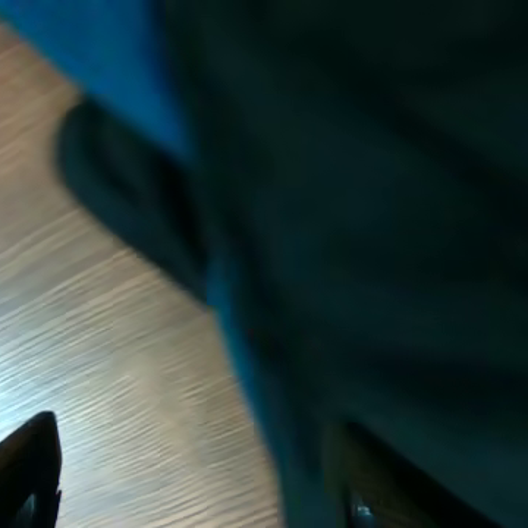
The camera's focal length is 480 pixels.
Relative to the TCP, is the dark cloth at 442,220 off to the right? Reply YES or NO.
YES
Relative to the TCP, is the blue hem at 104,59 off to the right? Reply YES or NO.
NO
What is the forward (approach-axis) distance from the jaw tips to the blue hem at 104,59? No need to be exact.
0.13 meters
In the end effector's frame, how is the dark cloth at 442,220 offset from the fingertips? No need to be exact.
right by 0.08 meters, then up by 0.02 meters, then forward by 0.07 meters
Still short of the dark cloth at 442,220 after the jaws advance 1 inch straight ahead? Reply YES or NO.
YES
